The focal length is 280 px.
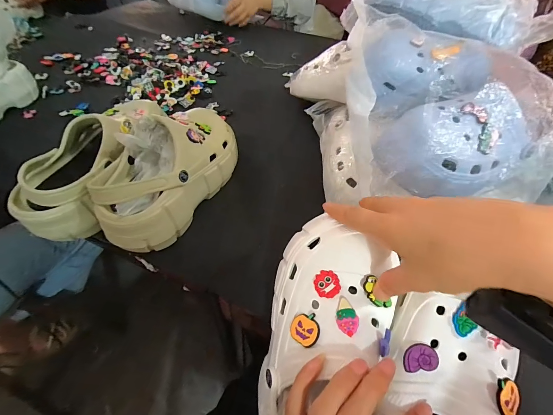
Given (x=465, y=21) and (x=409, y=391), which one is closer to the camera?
(x=409, y=391)

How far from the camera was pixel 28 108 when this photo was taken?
56.8 cm

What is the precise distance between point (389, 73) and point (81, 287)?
964mm

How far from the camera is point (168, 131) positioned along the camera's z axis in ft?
1.212

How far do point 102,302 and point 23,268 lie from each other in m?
0.425

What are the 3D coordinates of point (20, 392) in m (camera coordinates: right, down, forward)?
(-0.715, 0.517, 0.783)

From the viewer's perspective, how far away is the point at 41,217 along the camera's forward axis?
0.339m

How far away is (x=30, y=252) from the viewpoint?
547mm

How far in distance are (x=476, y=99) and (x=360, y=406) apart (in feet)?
1.046

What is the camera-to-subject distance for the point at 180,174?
14.03 inches

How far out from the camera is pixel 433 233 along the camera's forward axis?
168mm

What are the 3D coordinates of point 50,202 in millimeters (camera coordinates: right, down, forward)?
(-270, -6, 334)

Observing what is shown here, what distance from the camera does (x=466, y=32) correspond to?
0.419 m

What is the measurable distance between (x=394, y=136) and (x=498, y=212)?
180 millimetres

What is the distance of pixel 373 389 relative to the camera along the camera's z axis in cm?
19.4

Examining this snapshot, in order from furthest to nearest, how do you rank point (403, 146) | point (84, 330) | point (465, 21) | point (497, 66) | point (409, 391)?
point (84, 330) > point (465, 21) > point (497, 66) > point (403, 146) > point (409, 391)

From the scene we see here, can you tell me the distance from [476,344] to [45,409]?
1.112 meters

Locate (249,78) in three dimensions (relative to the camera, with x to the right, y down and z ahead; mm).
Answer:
(-72, -340, 726)

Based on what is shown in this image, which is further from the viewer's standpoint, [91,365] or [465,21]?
[91,365]

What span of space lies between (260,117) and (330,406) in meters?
0.621

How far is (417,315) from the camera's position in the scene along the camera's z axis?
242 mm

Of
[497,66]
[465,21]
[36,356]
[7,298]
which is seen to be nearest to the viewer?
[497,66]

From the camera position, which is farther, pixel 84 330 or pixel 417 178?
pixel 84 330
